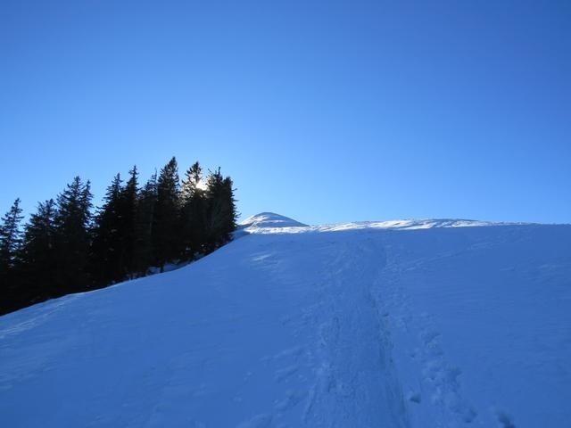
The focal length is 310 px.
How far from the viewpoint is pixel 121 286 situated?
16547 mm

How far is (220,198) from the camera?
130 feet

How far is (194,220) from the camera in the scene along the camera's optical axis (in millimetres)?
35750

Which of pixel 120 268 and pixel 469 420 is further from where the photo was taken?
pixel 120 268

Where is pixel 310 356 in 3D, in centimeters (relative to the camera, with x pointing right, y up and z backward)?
(66, -367, -805)

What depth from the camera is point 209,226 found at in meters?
36.4

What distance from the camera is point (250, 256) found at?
2045 cm

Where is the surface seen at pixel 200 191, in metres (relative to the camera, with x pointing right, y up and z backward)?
(-11.36, 3.03, -41.59)

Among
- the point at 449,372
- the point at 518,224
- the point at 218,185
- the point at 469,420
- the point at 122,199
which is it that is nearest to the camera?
the point at 469,420

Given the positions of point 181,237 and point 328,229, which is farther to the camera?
point 181,237

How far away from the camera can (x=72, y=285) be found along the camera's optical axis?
1076 inches

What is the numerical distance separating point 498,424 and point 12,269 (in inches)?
1436

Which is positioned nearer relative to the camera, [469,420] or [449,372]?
[469,420]

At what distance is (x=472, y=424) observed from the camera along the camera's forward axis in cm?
524

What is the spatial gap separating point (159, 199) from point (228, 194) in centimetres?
939

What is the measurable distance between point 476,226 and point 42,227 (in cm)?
3621

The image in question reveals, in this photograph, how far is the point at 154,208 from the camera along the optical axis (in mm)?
36969

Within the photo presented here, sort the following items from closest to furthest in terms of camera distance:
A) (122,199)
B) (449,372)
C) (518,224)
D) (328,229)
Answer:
(449,372) < (518,224) < (328,229) < (122,199)

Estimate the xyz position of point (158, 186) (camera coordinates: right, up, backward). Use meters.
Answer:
(-16.05, 3.44, -39.41)

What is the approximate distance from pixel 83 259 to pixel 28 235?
19.2 ft

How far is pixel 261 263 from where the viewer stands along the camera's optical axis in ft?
59.4

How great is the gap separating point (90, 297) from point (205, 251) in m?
21.4

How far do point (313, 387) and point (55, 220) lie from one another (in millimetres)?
32250
